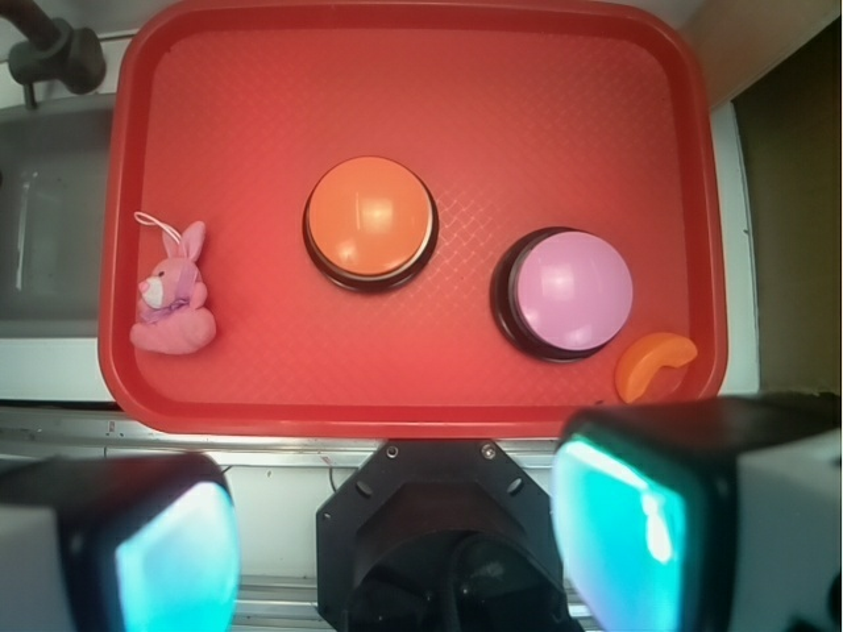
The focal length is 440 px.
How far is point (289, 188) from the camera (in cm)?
28.8
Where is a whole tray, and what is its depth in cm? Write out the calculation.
Location: (407, 79)
Endpoints: (108, 219), (719, 219)
Size in the image = 719 - 108 = 611 px
Physical size ≈ 40.3 cm
Distance = focal length · physical size / size in the image = 440 · 40.3 / 611 = 29.0 cm
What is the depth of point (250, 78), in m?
0.29
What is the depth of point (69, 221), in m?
0.29
